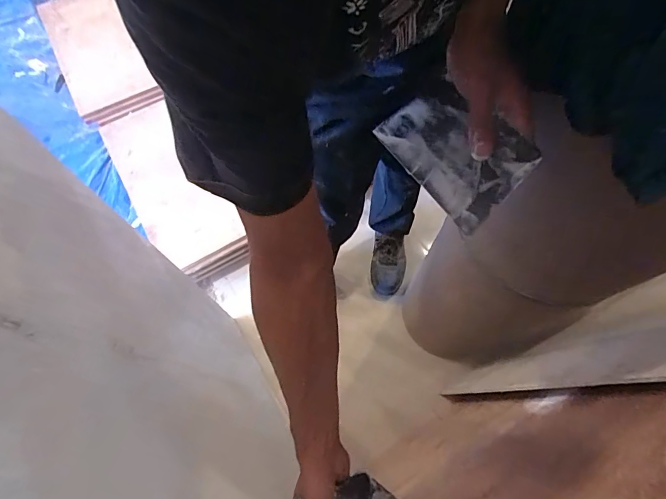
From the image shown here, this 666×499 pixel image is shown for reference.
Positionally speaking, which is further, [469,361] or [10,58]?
[10,58]

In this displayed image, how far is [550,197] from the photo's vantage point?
50.8cm

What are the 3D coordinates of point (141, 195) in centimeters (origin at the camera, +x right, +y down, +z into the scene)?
(-57.7, -16.2, 124.8)

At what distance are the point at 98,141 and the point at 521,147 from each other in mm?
1598

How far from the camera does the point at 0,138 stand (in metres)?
0.34

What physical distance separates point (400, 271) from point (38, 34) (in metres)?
1.78

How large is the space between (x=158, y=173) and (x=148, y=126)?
0.21 m

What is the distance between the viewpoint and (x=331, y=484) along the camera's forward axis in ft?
1.60

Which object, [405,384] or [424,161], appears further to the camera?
[405,384]

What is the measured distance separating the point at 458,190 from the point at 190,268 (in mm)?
934

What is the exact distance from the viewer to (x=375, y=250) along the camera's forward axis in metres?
1.24

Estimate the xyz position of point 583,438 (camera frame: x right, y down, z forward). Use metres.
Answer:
(0.250, 0.188, 0.412)

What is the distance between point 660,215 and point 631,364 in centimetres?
16.7

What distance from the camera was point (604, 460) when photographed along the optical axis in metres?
0.35

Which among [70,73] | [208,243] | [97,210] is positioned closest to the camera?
[97,210]

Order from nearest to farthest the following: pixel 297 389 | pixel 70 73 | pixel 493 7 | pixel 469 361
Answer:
1. pixel 493 7
2. pixel 297 389
3. pixel 469 361
4. pixel 70 73

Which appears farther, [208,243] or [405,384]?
[405,384]

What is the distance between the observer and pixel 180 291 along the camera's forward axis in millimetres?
734

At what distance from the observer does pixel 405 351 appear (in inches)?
56.63

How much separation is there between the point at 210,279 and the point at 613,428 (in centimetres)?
107.6

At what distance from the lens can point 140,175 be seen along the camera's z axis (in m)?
1.27

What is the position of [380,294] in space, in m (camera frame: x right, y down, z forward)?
(0.145, 0.137, 1.256)

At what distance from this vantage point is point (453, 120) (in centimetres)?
38.7
